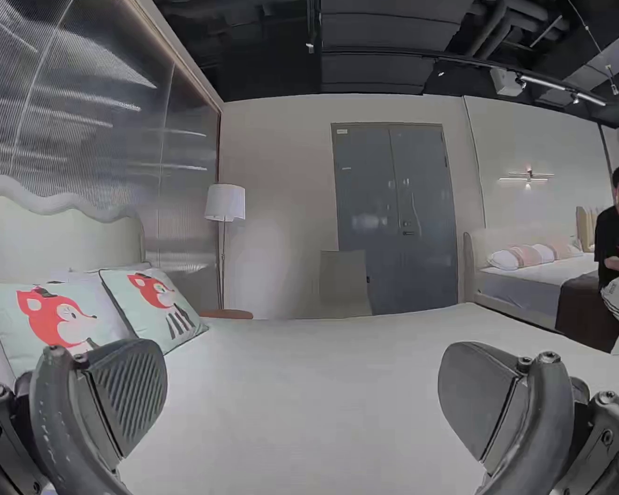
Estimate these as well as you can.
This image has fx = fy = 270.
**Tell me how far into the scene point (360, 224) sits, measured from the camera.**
294.4 cm

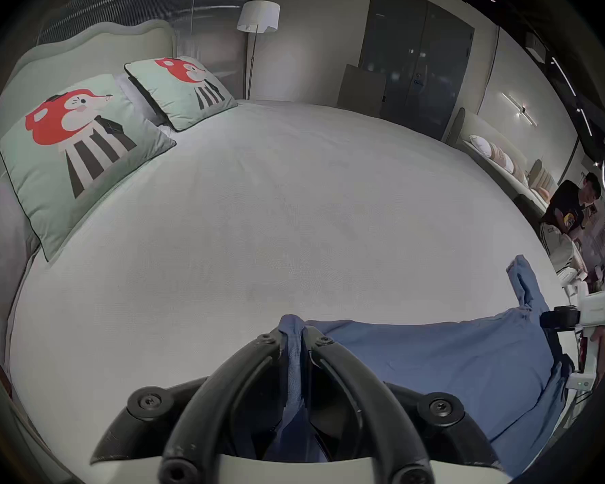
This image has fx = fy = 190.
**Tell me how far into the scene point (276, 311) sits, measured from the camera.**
16.9 cm

